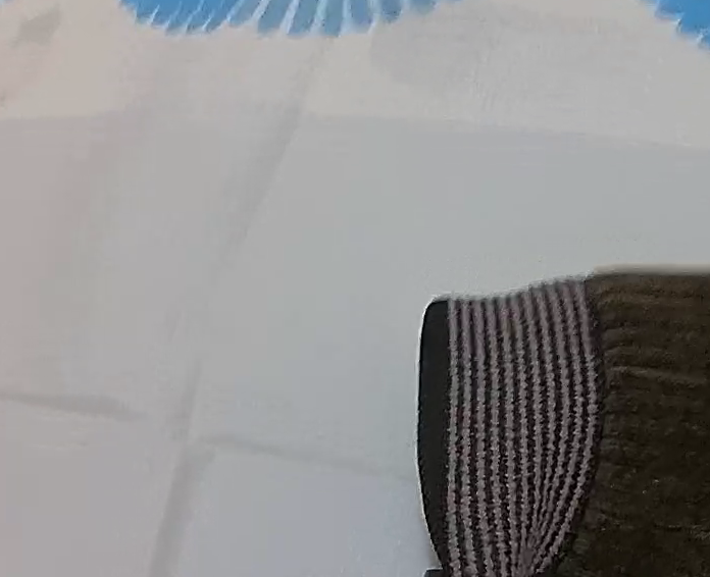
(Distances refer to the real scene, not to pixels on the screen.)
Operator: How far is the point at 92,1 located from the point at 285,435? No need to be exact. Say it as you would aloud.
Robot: thirty-one centimetres
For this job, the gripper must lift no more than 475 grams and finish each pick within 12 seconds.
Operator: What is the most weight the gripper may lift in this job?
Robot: 475 grams
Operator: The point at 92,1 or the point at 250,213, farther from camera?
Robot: the point at 92,1
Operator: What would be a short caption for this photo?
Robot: Dark knitted item on a pale surface
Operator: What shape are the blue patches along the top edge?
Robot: Rounded, with spiky, ray-like edges
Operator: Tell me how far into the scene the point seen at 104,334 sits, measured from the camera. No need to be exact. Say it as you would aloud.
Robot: twenty-nine centimetres
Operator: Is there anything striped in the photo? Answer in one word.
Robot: Yes
